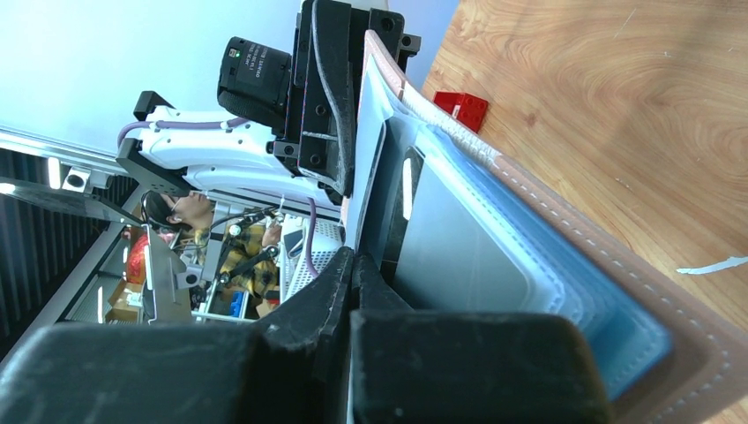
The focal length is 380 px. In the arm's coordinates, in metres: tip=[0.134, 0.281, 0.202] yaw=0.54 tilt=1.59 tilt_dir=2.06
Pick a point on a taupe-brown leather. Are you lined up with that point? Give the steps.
Taupe-brown leather: pixel (694, 383)
Going straight down, the gripper lands at: (682, 335)
Gap right in the image ≈ 0.081 m
Gap up in the image ≈ -0.069 m
Image right, in the arm's axes = (cos(yaw), sin(yaw)) = (cos(0.54), sin(0.54)) = (0.858, 0.514)
Image up, in the arm's axes = (-sin(yaw), cos(yaw)) = (-0.514, 0.858)
Move = gap right · image right + gap up · image up = 0.081 · (0.858, 0.514) + (-0.069) · (-0.514, 0.858) = (0.105, -0.018) m
New position = tip + move = (0.134, 0.281) + (0.105, -0.018) = (0.239, 0.263) m
Length of the move = √(0.105² + (-0.018)²) = 0.107 m
Lined up (within 0.02 m)? 0.107 ≥ 0.02, so no
